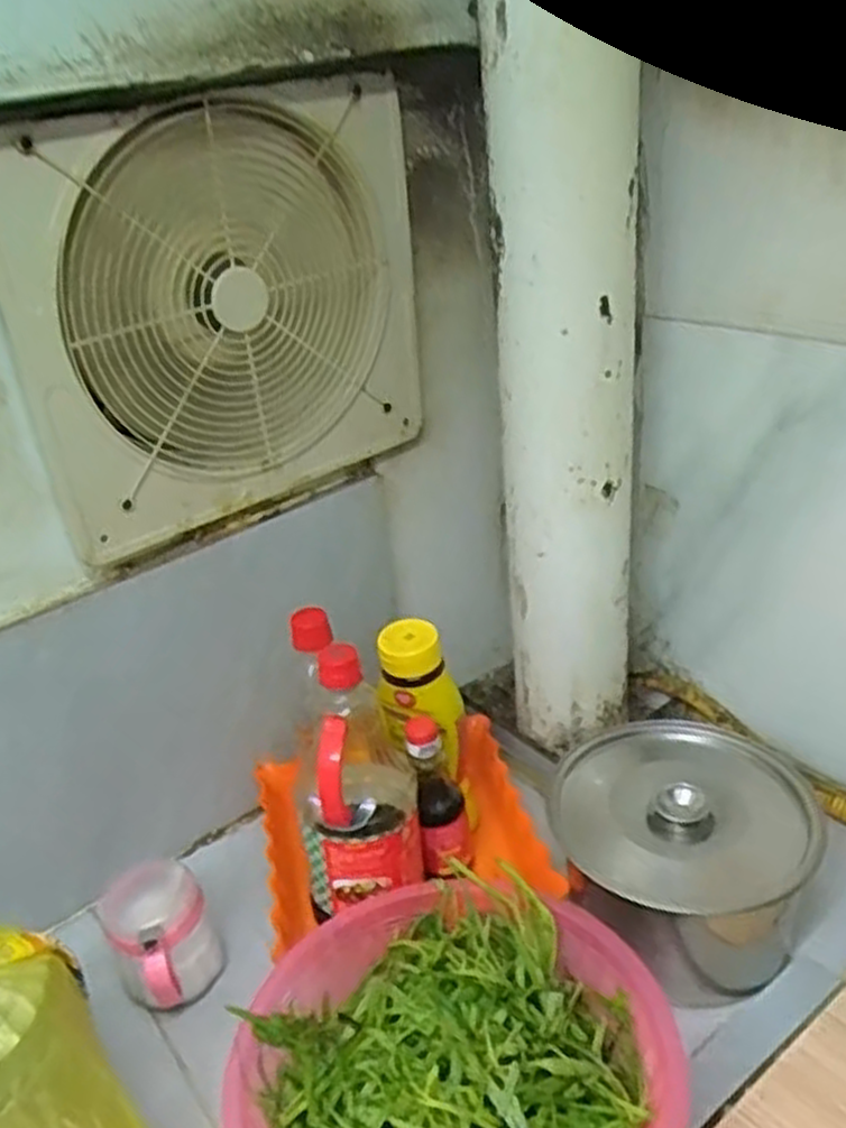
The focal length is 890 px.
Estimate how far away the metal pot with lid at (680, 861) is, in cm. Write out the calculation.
Opposite edges: (686, 721), (686, 1004)
Real size ≈ 22.5 cm
Size in pixels = 1004 - 721 = 283 px
Depth = focal length × real size / size in pixels = 890 × 22.5 / 283 = 70.8 cm
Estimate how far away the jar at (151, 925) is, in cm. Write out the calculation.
Opposite edges: (134, 867), (190, 1004)
Real size ≈ 12.0 cm
Size in pixels = √((190 - 134)² + (1004 - 867)²) = 148 px
Depth = focal length × real size / size in pixels = 890 × 12.0 / 148 = 72.2 cm
